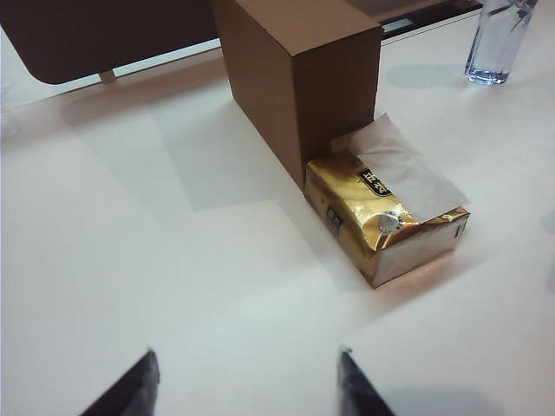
<question>Compute the depth of the point at x=472, y=372 in camera coordinates. Use a full sentence.</question>
<answer>The distance between the lens and the point at x=472, y=372 is 315 mm.</answer>
<question>The point at x=355, y=29 or the point at x=411, y=68: which one is farther away from the camera? Use a full sentence.</question>
<answer>Between the point at x=355, y=29 and the point at x=411, y=68, the one lying at greater depth is the point at x=411, y=68.</answer>
<question>Which is farther out, the point at x=460, y=238 or the point at x=107, y=65? Use a full sentence.</question>
<answer>Comparing how far the point at x=460, y=238 and the point at x=107, y=65 are from the camera, the farther is the point at x=107, y=65.</answer>
<question>what is distance of the point at x=212, y=309 to the camera
Use a full sentence.</question>
<answer>The picture puts the point at x=212, y=309 at a depth of 369 mm.</answer>
<question>How far into the scene is the point at x=541, y=239, counting from the camera? Use a full sentence.</question>
<answer>The point at x=541, y=239 appears at a camera distance of 393 mm.</answer>
